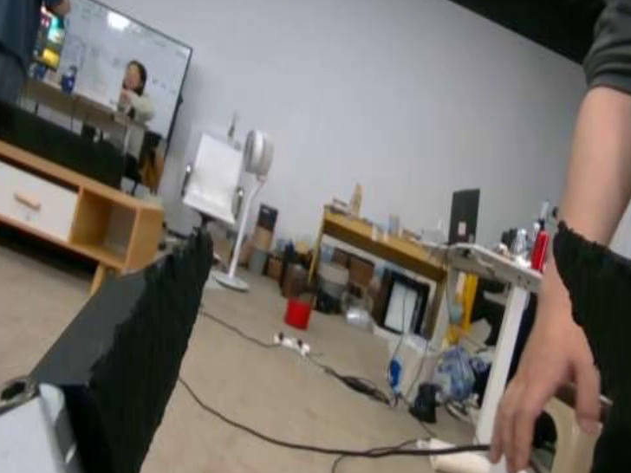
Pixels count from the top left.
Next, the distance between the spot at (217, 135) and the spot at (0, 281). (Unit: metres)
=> About 3.42m.
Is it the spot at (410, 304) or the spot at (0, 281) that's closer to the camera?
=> The spot at (0, 281).
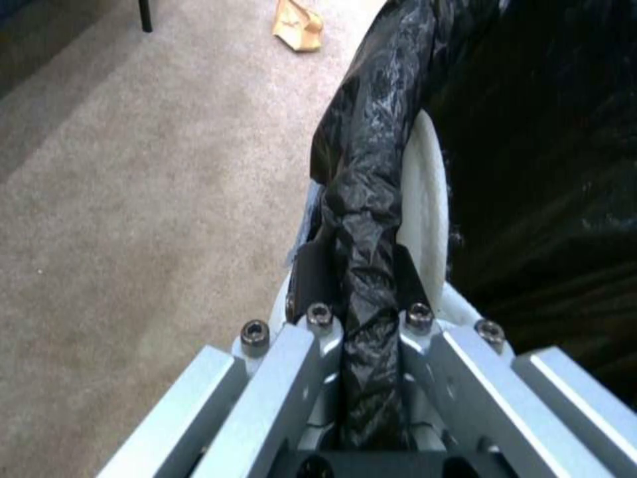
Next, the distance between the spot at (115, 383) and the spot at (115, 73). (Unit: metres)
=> About 0.57m.
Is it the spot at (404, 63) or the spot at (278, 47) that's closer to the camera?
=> The spot at (404, 63).
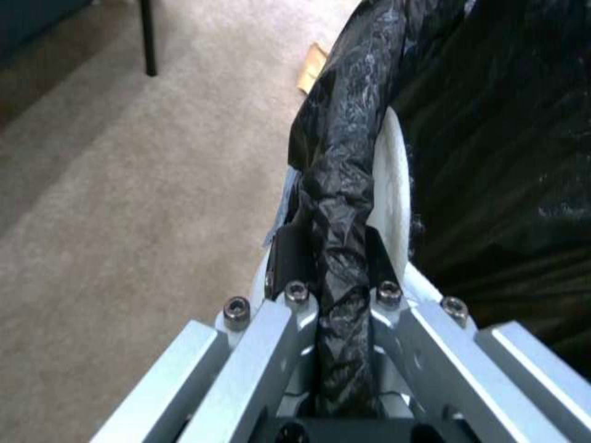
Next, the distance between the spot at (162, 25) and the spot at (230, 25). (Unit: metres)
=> About 0.18m.
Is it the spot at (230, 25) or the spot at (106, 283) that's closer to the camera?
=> The spot at (106, 283).
